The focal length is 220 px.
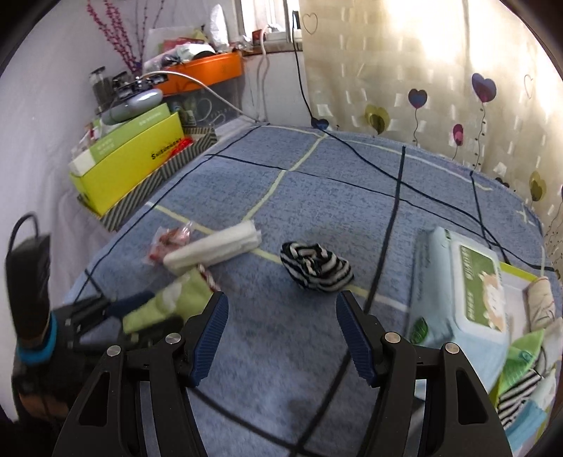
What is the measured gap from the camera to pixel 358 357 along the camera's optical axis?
76 mm

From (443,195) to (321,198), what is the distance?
218 mm

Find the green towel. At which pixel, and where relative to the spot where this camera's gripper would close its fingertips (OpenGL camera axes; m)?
(169,302), offset (-0.098, -0.019, -0.036)

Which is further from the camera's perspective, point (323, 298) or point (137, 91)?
point (137, 91)

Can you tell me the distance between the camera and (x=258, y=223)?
26.5cm

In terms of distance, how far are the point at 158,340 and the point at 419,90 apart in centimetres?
54.4

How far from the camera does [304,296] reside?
7.84 inches

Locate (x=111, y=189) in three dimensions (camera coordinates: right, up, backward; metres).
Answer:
(-0.335, 0.099, -0.323)

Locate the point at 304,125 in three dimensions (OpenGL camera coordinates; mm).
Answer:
(64, 304, -519)

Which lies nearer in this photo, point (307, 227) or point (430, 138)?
point (307, 227)

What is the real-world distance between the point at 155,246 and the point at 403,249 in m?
0.292

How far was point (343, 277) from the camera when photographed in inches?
7.41

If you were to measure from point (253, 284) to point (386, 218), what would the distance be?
18.3cm

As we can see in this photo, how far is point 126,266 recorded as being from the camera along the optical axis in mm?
230

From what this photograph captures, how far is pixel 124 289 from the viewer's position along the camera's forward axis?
0.209 m

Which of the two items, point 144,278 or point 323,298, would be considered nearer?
point 323,298

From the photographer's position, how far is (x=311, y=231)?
0.819 ft

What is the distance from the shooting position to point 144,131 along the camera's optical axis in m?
0.343
